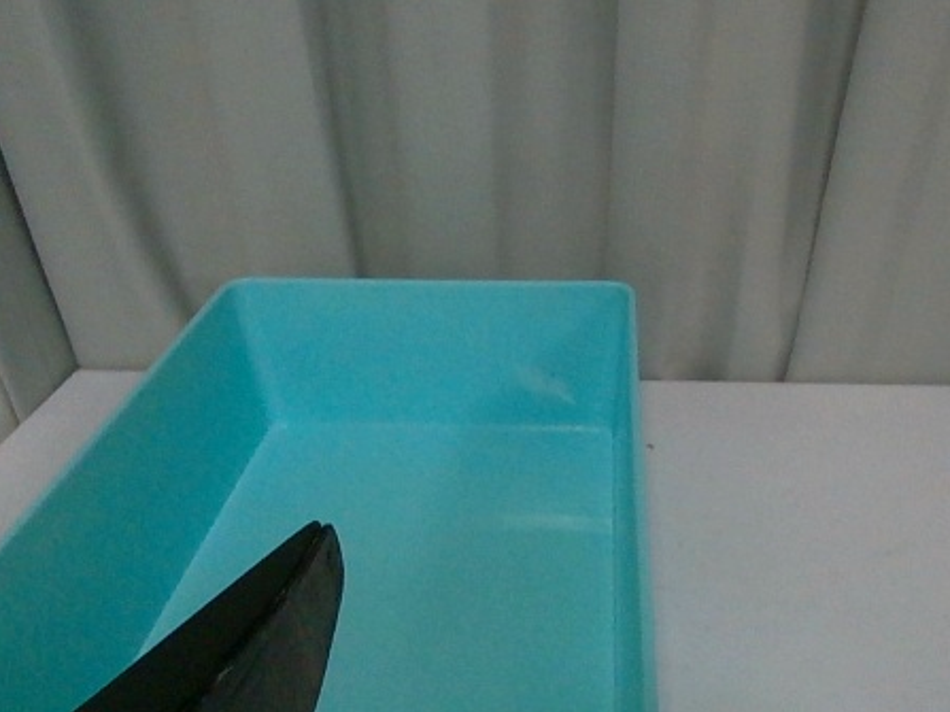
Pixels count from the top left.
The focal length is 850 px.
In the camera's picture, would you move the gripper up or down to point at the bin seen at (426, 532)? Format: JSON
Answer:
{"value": "down"}
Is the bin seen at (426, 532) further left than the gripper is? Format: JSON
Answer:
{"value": true}
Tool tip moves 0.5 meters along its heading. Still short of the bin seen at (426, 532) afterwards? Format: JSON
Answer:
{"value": false}
